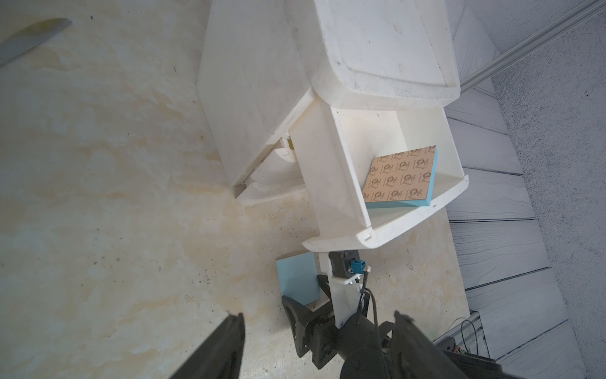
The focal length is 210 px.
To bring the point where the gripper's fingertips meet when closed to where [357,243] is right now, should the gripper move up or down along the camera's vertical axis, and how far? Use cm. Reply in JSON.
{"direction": "up", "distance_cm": 1.9}

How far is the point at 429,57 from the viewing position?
0.924 ft

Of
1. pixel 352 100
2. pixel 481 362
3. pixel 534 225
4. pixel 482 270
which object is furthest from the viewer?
pixel 482 270

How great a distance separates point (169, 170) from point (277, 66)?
215mm

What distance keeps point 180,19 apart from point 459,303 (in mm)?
942

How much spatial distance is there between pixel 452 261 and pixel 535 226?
23.4 centimetres

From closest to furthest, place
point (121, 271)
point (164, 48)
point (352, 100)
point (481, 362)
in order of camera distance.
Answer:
point (352, 100) → point (481, 362) → point (121, 271) → point (164, 48)

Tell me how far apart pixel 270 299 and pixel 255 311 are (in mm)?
27

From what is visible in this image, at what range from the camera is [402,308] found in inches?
19.60

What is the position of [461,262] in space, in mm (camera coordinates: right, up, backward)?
(536, -203, -751)

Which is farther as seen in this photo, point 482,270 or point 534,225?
point 482,270

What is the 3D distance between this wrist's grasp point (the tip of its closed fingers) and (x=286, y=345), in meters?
0.284

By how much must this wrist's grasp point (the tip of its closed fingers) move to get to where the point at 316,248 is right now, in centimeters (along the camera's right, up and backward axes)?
(0.6, 0.7, -11.1)

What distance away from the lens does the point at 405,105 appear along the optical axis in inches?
8.55

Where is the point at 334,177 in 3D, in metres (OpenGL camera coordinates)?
(0.021, 0.019, -0.185)

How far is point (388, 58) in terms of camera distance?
0.212m

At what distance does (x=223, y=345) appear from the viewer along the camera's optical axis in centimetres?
7.3

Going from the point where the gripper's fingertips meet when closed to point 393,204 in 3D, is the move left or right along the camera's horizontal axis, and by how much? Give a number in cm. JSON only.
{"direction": "right", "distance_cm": 9.2}

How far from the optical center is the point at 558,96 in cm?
58.6

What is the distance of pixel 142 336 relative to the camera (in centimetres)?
23.9

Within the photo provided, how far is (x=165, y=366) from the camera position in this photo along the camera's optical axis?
24.5 cm

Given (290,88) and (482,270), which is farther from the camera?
(482,270)

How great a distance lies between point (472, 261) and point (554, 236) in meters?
0.214

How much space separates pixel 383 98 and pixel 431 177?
0.099 m

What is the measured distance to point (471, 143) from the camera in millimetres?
739

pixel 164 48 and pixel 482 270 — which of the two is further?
pixel 482 270

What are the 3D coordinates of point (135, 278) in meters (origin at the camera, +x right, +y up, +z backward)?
(-0.205, -0.085, -0.248)
